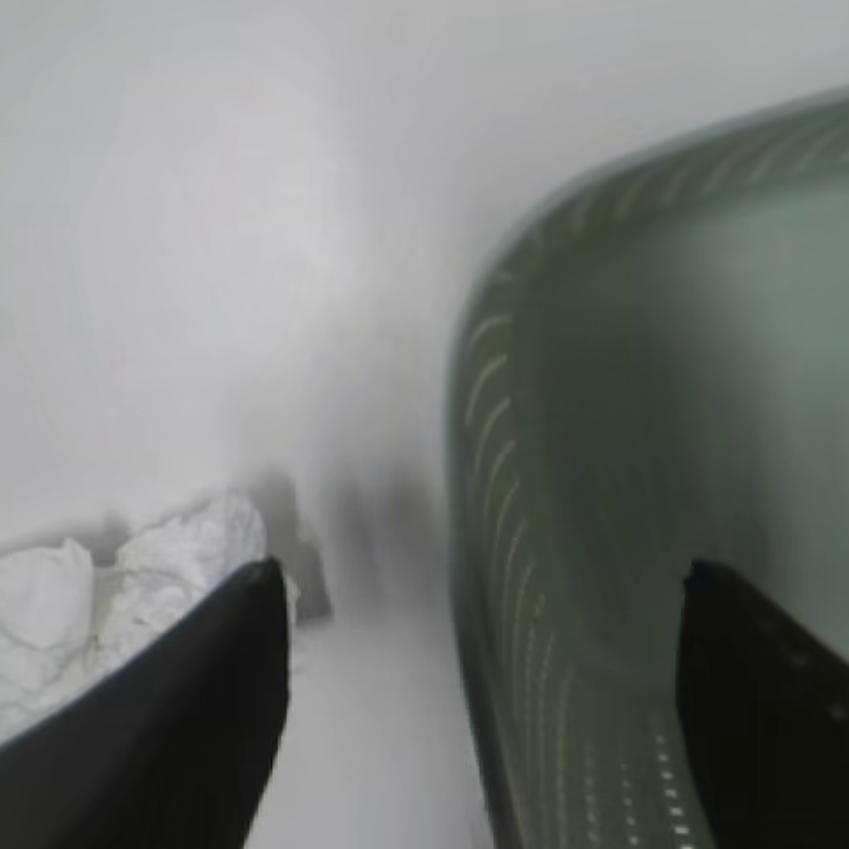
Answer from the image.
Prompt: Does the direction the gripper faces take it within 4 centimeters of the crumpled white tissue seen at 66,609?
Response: No

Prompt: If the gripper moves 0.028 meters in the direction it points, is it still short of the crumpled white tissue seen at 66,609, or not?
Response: Yes

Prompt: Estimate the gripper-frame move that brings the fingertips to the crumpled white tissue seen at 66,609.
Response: Left: 9.2 centimeters / down: 3.9 centimeters / forward: 6.4 centimeters

